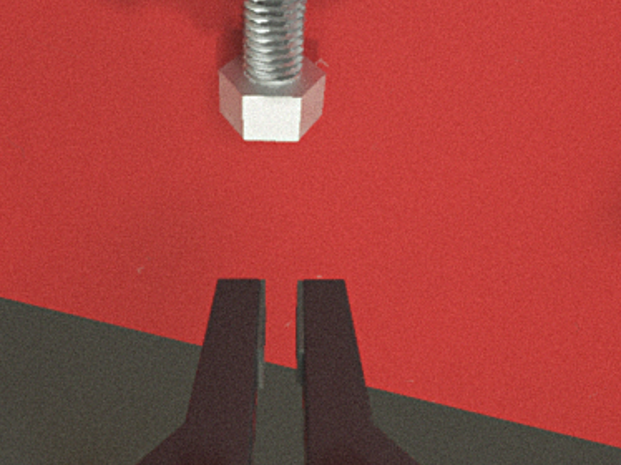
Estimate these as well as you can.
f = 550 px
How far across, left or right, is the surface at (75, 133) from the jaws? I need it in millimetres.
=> 66 left
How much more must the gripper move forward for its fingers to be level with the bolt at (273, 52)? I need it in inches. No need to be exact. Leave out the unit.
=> 2
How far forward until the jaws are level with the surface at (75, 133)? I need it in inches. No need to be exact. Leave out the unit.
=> 3
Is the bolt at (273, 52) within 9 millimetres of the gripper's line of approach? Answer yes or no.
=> no
